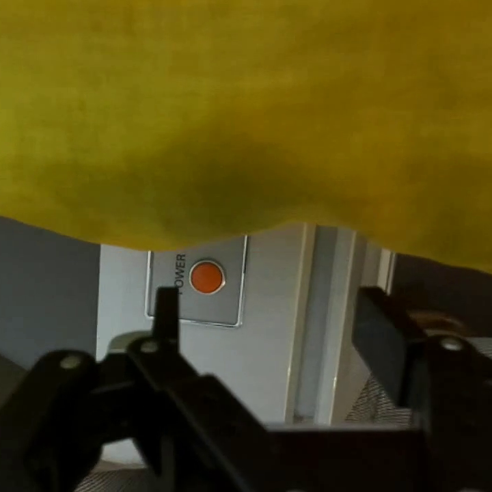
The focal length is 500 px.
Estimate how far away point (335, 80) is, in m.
0.117
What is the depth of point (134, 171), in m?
0.137
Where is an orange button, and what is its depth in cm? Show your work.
Pixel: (207, 277)
Edge pixels: (202, 261), (211, 294)
Span in pixels = √((211 − 202)² + (294 − 261)²) = 34 px
Real span ≈ 1.7 cm
Depth = focal length × real span / span in pixels = 500 × 1.7 / 34 = 25.0 cm
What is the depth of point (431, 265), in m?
0.987
